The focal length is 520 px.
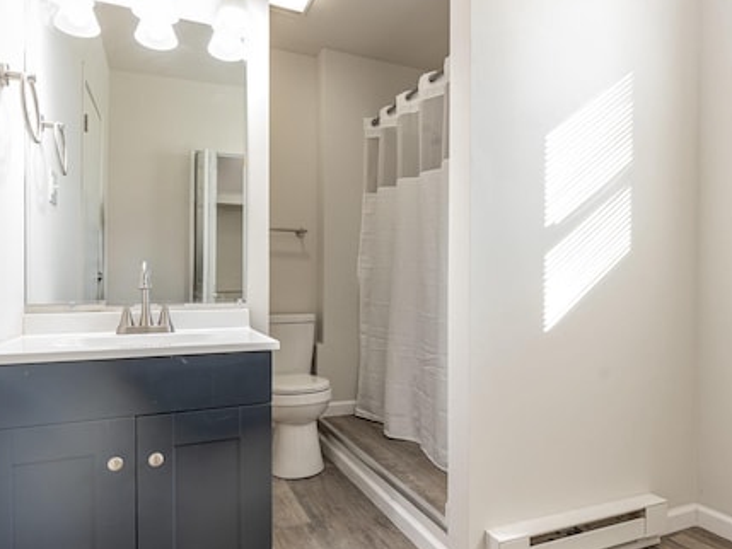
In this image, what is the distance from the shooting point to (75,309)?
173 cm

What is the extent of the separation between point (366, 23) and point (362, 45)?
277mm

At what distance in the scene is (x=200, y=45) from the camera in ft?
6.39

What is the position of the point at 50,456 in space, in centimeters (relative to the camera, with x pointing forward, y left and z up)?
(119, 71, -41)

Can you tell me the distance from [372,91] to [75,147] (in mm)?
2145

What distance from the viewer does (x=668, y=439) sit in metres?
1.98

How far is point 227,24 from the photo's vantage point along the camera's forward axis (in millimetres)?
1893

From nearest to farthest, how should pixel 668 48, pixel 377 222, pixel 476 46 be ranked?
pixel 476 46, pixel 668 48, pixel 377 222

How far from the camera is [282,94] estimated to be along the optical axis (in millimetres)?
3427

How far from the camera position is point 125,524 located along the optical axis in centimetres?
124

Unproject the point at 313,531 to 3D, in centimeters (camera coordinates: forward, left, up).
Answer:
(202, 21, -101)

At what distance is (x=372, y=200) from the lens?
304cm

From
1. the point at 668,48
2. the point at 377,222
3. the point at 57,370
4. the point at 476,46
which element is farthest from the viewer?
the point at 377,222

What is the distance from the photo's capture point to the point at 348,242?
3461mm

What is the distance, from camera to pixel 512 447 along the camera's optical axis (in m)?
1.69

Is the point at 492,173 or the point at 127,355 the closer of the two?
the point at 127,355

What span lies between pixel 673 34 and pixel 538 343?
136cm

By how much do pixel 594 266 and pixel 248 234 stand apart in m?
1.27

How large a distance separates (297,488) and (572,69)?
2.13m

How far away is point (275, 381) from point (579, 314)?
5.19 ft

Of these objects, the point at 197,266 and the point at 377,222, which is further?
the point at 377,222

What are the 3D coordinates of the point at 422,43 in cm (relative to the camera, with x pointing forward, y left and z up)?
(327, -36, 143)

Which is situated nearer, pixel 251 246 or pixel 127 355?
pixel 127 355
